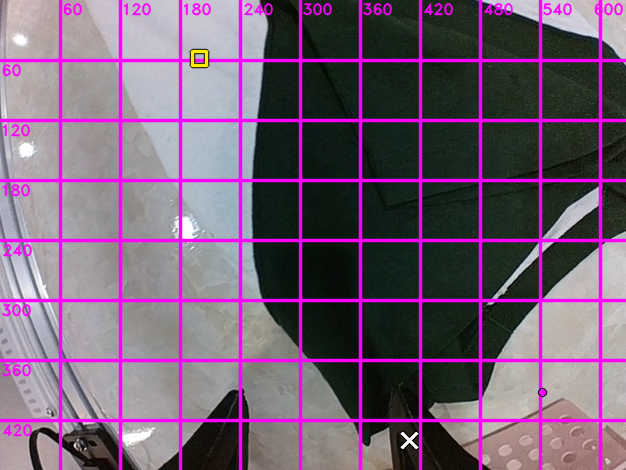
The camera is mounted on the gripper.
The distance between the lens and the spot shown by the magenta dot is 17 cm.
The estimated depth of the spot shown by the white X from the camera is 7 cm.
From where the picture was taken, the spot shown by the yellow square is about 18 cm away.
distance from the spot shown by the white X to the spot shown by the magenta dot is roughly 17 cm
